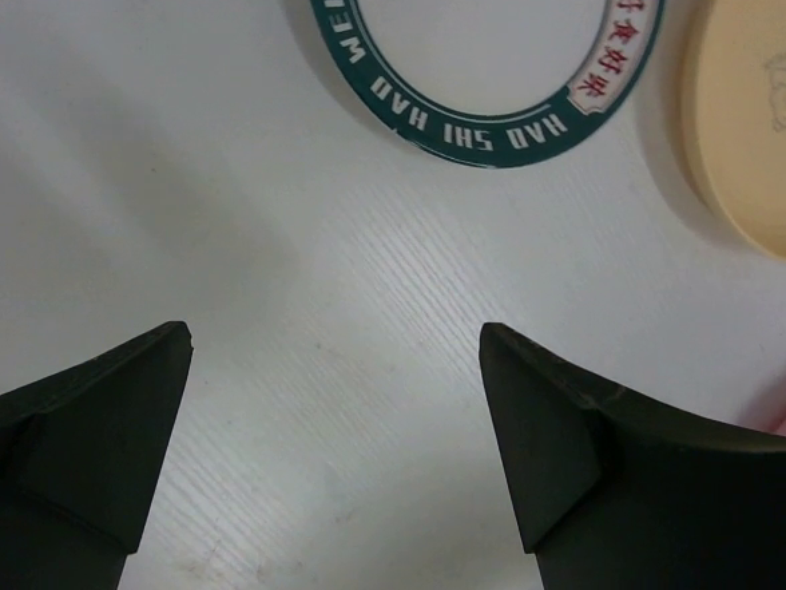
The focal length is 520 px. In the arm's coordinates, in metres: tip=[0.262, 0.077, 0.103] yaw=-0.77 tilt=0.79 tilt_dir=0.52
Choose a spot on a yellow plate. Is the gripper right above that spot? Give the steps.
Yellow plate: pixel (734, 94)
Going straight down, the gripper lands at: (292, 283)
Gap right in the image ≈ 0.247 m
Gap up in the image ≈ 0.094 m
Image right, in the arm's axes = (cos(yaw), sin(yaw)) = (cos(-0.77), sin(-0.77)) = (0.718, -0.696)
Image up, in the arm's axes = (-sin(yaw), cos(yaw)) = (0.696, 0.718)
Move = gap right * image right + gap up * image up = 0.247 * (0.718, -0.696) + 0.094 * (0.696, 0.718) = (0.243, -0.104) m
New position = tip + move = (0.262, 0.077) + (0.243, -0.104) = (0.505, -0.027) m
Distance to move = sqrt(0.243^2 + (-0.104)^2) = 0.264 m
Lined up (within 0.02 m)? 0.264 >= 0.02, so no
